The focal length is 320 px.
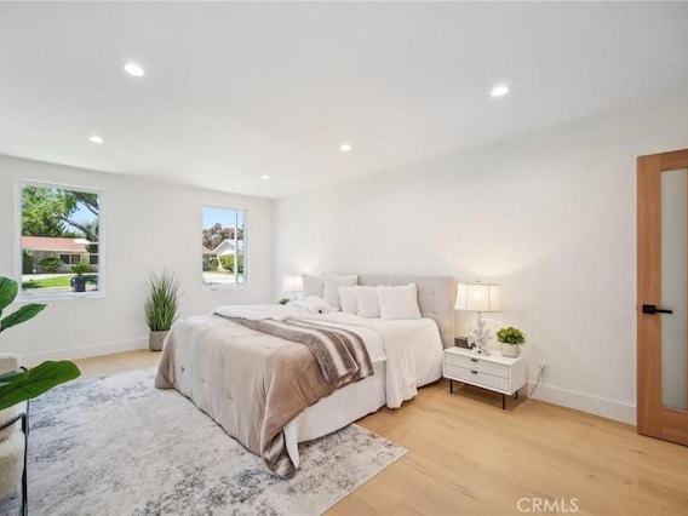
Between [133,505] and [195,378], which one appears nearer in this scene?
[133,505]

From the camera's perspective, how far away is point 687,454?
89.8 inches

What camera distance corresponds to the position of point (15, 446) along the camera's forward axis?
1.51 meters

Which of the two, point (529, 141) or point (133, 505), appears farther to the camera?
point (529, 141)

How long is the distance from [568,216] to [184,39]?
327cm

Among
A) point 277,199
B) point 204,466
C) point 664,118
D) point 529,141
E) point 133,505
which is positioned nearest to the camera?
point 133,505

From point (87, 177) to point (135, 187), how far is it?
1.84ft

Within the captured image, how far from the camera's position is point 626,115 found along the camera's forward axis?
2.77m

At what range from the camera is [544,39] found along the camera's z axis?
6.23 feet

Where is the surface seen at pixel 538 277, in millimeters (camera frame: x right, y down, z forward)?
(1828, 189, 3175)

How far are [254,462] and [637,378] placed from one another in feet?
9.34

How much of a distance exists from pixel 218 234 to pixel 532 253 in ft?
15.7

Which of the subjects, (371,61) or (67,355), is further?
(67,355)

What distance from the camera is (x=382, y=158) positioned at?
390 centimetres

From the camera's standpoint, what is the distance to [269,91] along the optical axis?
233 centimetres

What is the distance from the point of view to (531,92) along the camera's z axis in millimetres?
2471

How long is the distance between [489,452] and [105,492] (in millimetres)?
2387

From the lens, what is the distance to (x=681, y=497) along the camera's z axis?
6.19ft

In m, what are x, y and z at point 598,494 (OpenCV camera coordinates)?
(1.41, 1.32, 1.89)

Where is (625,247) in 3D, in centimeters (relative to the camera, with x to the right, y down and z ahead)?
(227, -8, 275)

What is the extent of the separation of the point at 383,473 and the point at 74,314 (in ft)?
14.4

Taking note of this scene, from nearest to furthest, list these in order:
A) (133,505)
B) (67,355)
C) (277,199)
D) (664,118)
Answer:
(133,505), (664,118), (67,355), (277,199)

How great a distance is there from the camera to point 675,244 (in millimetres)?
2508
